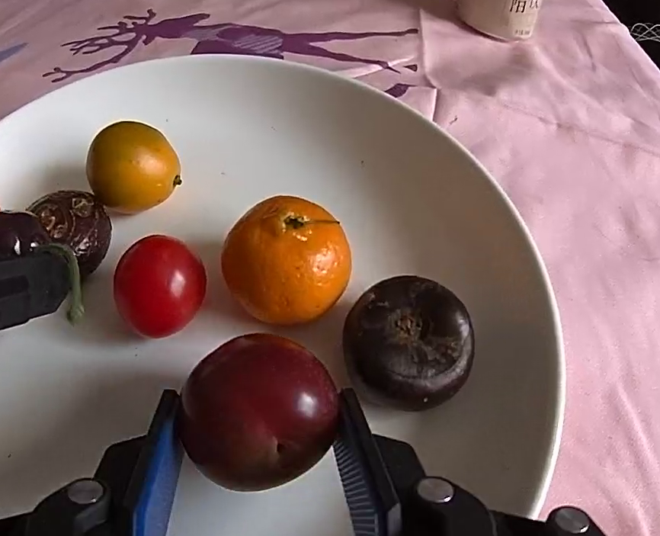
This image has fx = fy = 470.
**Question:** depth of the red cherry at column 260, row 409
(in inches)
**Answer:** Approximately 4.0 inches.

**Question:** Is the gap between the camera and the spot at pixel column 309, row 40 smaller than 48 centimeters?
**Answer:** Yes

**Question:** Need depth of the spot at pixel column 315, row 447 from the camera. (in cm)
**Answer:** I'd estimate 10.5 centimeters.

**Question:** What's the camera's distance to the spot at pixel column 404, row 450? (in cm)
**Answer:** That's 9.5 centimeters.

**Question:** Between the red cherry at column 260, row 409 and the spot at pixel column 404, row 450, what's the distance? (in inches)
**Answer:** Just about 1.3 inches.

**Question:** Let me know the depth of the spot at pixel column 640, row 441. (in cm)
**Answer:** 14.0 centimeters, roughly.

